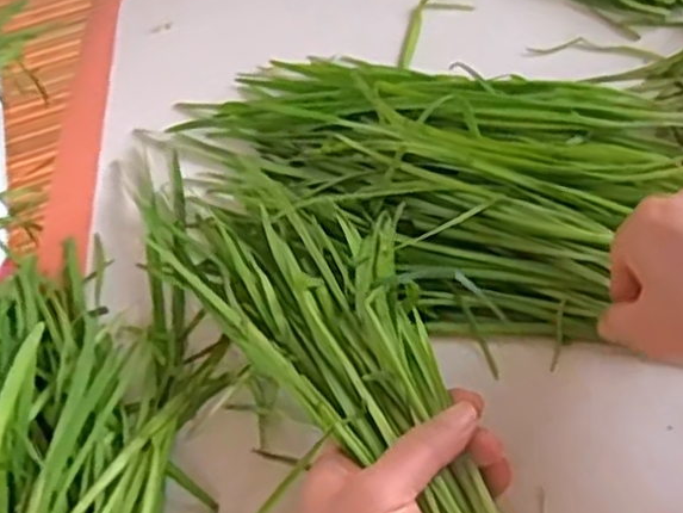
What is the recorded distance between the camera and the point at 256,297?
459 millimetres

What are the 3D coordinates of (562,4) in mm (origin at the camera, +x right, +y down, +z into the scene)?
(175, -200, 637)

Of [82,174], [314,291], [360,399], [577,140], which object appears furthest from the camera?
[82,174]

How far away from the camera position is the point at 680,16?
1.931ft

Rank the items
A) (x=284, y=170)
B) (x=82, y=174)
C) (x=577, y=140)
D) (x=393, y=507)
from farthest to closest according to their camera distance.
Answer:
(x=82, y=174), (x=284, y=170), (x=577, y=140), (x=393, y=507)

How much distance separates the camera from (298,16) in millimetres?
711

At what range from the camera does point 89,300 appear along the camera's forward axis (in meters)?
0.533

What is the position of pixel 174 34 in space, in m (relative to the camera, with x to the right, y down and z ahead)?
(-0.139, -0.188, 0.718)

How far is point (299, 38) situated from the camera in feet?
2.257

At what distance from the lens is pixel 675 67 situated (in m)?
0.561

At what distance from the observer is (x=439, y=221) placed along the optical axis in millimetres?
490

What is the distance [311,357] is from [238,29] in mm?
386

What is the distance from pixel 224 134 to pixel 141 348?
0.611 ft

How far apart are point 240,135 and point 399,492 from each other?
0.336m

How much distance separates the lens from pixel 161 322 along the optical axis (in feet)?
1.666

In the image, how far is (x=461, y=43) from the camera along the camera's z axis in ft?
2.096

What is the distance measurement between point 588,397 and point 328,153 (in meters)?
0.238

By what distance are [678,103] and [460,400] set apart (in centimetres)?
28.7

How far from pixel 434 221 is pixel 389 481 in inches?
7.44

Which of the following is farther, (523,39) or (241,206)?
(523,39)

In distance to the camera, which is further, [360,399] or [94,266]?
[94,266]

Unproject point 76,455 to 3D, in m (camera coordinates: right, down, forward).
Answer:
(-0.126, 0.095, 0.432)

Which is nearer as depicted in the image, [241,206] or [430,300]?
[430,300]
